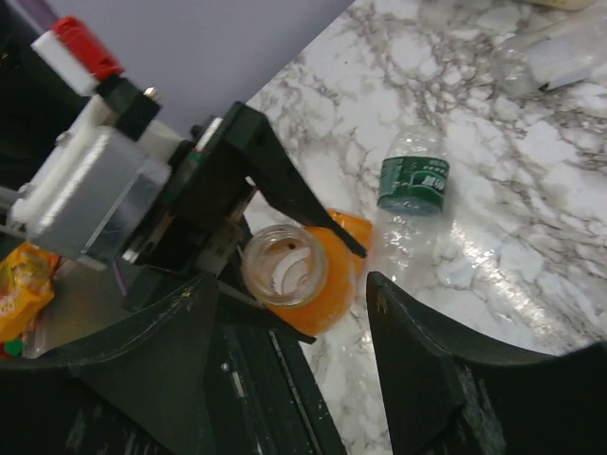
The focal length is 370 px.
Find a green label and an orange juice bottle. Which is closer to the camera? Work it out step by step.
Green label: at (412, 180), depth ≈ 40.5 cm
Orange juice bottle: at (300, 270), depth ≈ 17.7 cm
Compare the depths: 17.7 < 40.5
Closer to the camera: orange juice bottle
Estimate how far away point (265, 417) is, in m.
0.448
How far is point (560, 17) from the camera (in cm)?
44.1
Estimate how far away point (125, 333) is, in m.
0.085
